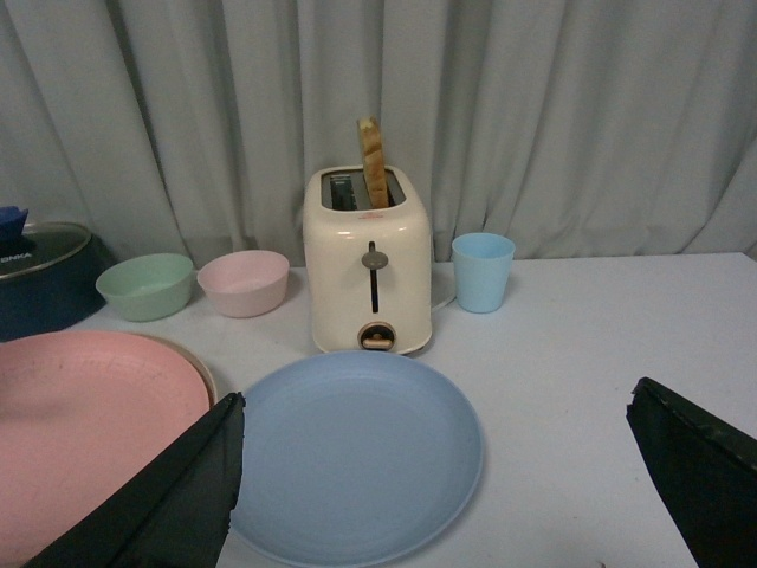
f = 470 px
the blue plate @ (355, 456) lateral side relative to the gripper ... left
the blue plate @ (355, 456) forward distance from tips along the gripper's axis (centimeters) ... 20
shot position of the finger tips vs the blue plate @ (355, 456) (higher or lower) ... higher
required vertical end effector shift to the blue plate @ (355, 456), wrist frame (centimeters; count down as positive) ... +26
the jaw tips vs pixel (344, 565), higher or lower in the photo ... higher
